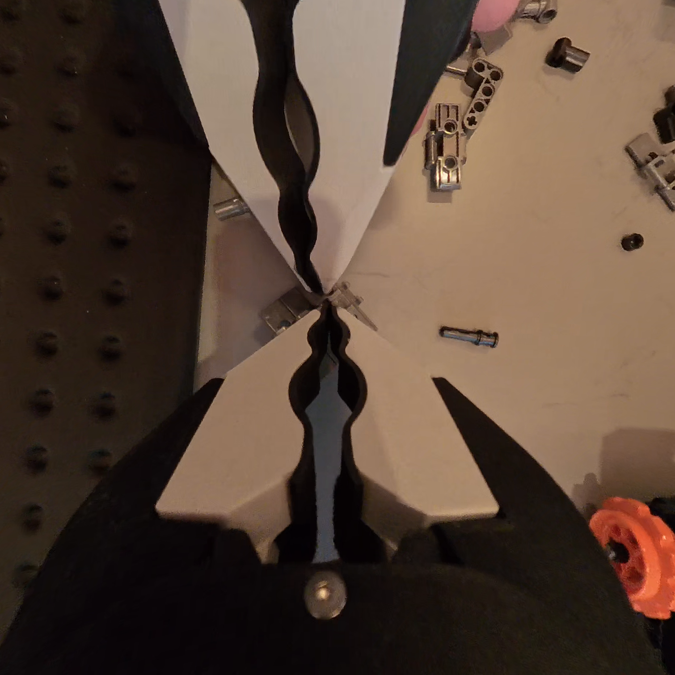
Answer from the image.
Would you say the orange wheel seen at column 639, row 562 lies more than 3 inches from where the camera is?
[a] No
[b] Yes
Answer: [b]
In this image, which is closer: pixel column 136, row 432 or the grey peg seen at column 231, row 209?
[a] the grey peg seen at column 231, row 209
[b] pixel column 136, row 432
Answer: [b]
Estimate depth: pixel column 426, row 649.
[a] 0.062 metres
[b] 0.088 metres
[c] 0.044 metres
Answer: [c]
